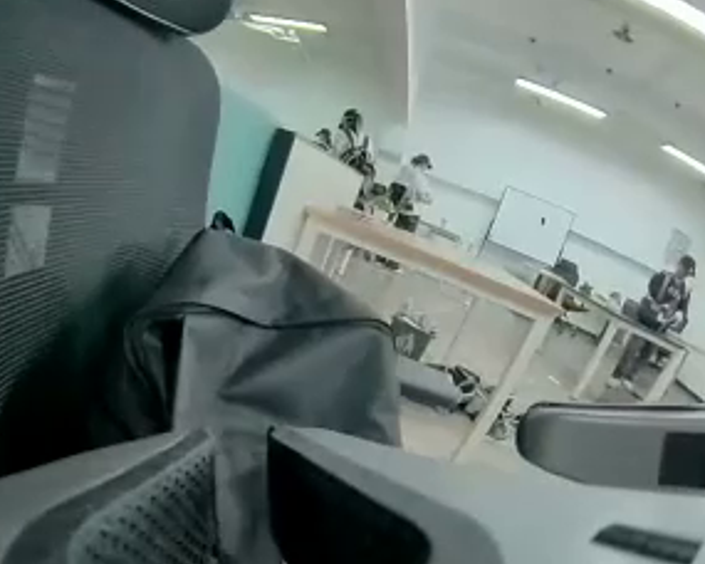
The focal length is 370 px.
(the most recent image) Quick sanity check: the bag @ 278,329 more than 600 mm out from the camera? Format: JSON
{"answer": false}

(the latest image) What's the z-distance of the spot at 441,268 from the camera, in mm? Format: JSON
{"answer_mm": 1416}

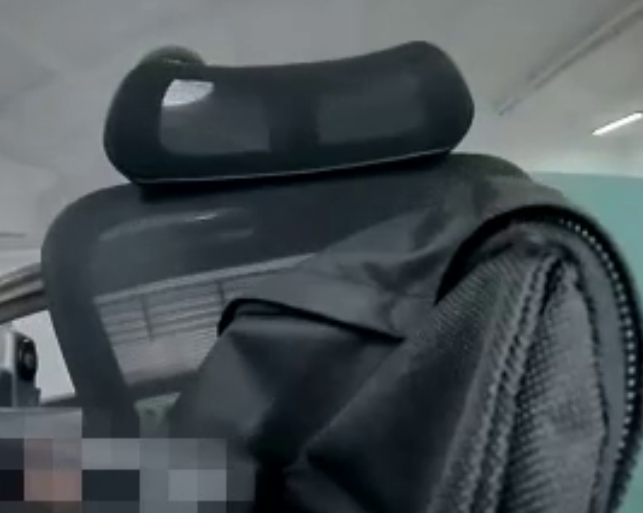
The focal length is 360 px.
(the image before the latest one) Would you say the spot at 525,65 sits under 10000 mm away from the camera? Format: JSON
{"answer": true}

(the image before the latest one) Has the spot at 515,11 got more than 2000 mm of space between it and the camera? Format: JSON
{"answer": true}

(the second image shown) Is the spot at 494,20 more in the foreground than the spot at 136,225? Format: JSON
{"answer": false}

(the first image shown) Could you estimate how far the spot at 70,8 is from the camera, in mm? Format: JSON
{"answer_mm": 181}

